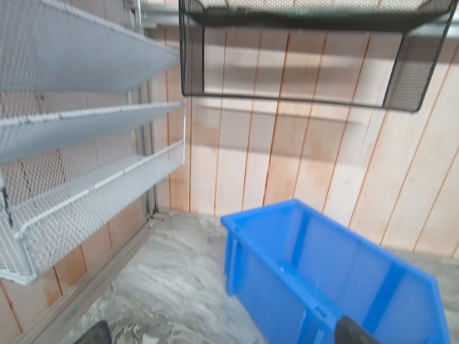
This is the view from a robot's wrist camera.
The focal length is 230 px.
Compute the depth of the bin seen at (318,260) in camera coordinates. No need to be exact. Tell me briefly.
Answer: 36 cm from the camera.
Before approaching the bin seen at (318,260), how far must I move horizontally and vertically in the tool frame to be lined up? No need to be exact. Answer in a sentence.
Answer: Move the gripper 15 cm right and 15 cm down.
